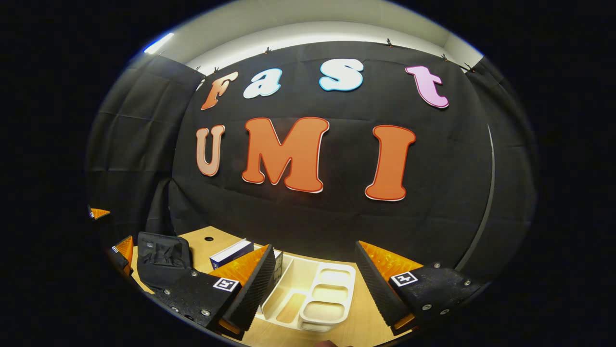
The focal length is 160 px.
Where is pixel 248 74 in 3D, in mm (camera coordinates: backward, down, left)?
(-625, -645, 333)

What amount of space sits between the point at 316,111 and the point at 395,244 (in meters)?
0.692

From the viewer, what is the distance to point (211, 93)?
0.706 metres

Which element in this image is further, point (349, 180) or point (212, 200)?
point (212, 200)

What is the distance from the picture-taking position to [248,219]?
703 mm

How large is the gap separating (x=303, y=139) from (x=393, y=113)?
0.355 metres

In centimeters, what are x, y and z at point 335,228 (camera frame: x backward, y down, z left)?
(-59.0, 23.0, -10.6)

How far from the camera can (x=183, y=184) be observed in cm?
81.6

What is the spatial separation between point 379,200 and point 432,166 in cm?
26.2

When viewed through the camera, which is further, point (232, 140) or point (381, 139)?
point (232, 140)

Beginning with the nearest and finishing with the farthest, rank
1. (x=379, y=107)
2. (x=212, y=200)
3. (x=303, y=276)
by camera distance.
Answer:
(x=303, y=276) < (x=379, y=107) < (x=212, y=200)

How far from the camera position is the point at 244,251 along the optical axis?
1.205ft

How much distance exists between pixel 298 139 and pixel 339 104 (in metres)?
0.216

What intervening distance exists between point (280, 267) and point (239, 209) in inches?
16.76

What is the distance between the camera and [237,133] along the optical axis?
24.90 inches

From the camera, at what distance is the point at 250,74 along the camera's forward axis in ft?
2.040

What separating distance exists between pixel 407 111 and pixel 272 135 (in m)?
0.540

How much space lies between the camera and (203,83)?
0.729 meters

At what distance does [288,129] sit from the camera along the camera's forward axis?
1.843 ft

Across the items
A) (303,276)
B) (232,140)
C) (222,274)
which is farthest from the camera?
(232,140)

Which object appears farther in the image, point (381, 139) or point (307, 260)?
point (381, 139)

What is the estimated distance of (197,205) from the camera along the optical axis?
0.813m

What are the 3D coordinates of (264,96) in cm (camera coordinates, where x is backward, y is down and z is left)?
(-59.1, -41.5, 20.1)
